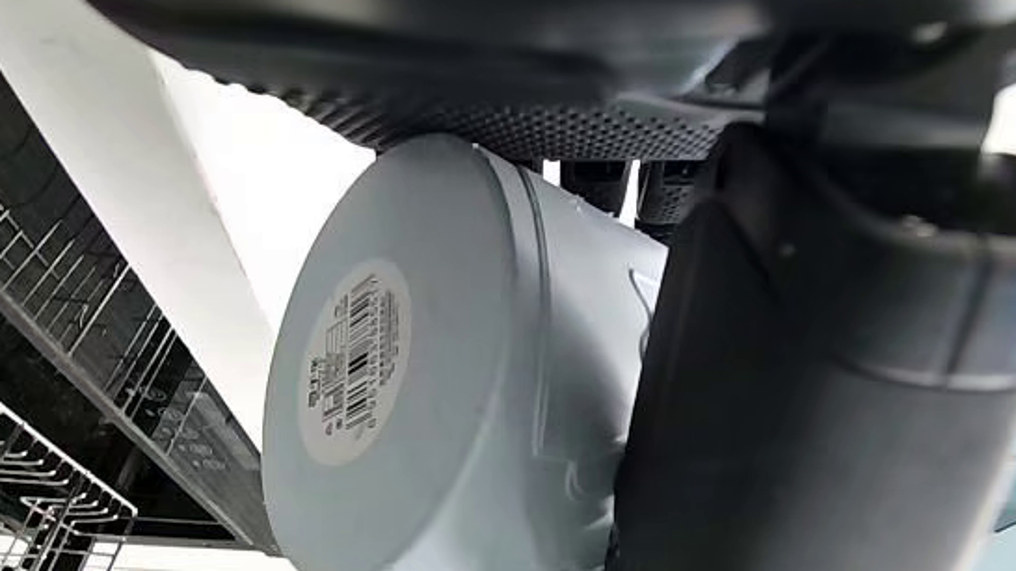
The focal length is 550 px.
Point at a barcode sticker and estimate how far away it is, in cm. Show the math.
Location: (358, 348)
Opposite edges: (329, 464), (380, 260)
Apparent size = sqrt((380 - 329)**2 + (464 - 260)**2) = 210 px
Physical size ~ 3.2 cm
Depth = focal length * physical size / apparent size = 550 * 3.2 / 210 = 8.4 cm
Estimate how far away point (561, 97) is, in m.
0.060
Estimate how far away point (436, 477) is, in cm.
6.8
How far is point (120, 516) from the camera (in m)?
0.569
